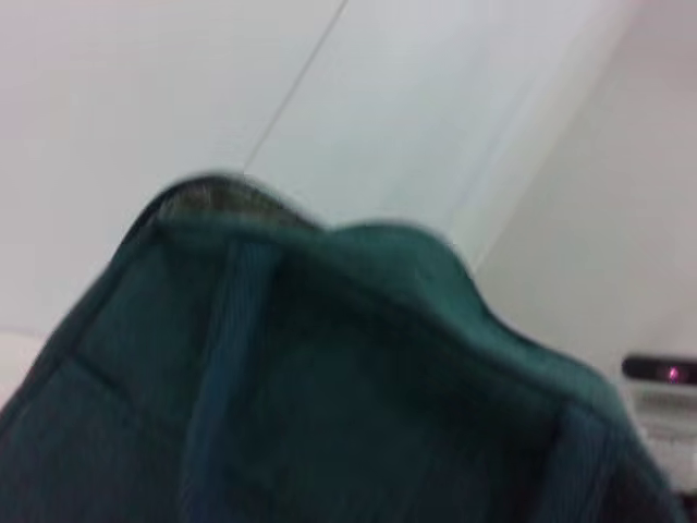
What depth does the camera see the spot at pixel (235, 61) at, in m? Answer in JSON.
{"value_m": 0.583}
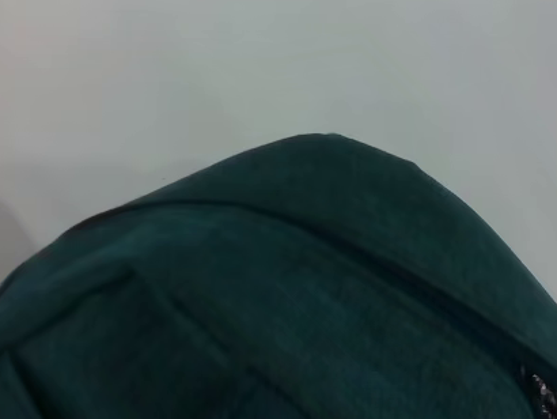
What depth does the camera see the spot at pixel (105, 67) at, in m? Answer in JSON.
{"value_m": 0.423}
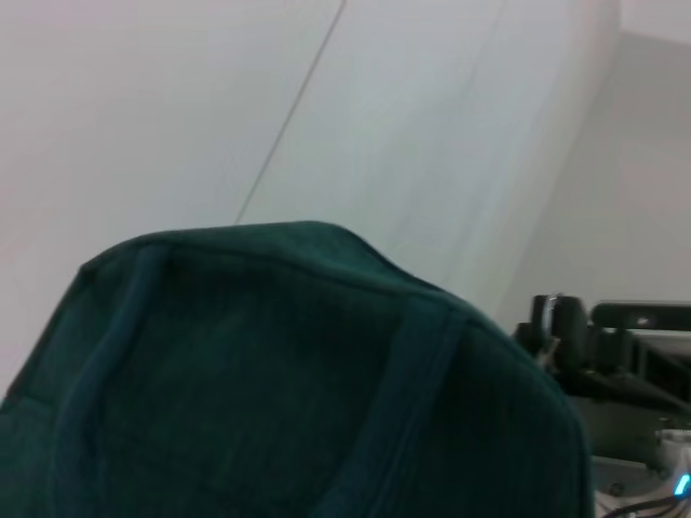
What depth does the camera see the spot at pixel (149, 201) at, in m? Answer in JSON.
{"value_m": 0.581}
